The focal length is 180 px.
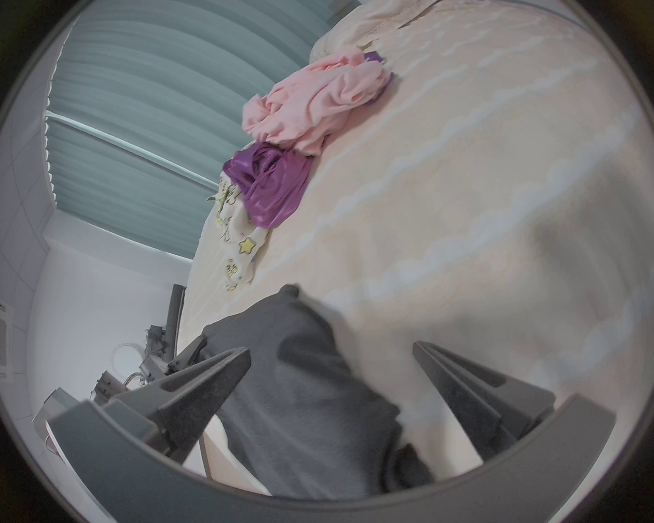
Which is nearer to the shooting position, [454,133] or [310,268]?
[454,133]

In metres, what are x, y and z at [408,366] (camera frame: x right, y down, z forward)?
(0.045, 0.057, 0.083)

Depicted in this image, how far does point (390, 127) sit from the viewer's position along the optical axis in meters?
0.141

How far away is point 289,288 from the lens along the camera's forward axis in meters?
0.166

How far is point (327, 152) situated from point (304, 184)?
0.171 feet

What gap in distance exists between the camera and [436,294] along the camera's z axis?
84 mm

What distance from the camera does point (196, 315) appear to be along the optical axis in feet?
1.852

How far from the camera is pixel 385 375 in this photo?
89mm

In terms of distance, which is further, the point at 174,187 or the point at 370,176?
the point at 174,187

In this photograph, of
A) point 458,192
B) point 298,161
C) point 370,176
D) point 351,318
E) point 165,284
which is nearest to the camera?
point 458,192

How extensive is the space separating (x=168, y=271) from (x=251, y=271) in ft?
9.259

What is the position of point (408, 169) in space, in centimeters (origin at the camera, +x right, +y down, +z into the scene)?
(6.2, -7.0, 11.6)

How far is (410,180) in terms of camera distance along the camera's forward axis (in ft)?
0.372

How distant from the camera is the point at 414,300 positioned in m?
0.092

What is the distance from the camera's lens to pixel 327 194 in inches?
7.09

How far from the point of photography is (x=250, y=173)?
216mm

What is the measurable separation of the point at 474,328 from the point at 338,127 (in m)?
0.255

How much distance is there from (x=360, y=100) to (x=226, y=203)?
243mm

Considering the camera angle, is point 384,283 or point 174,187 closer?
point 384,283

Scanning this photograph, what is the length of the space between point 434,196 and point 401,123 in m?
0.096

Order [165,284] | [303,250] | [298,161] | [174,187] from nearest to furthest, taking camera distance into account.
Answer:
1. [303,250]
2. [298,161]
3. [174,187]
4. [165,284]

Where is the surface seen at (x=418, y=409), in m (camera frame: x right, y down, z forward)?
(0.048, 0.078, 0.070)

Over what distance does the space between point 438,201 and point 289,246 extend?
0.157 metres
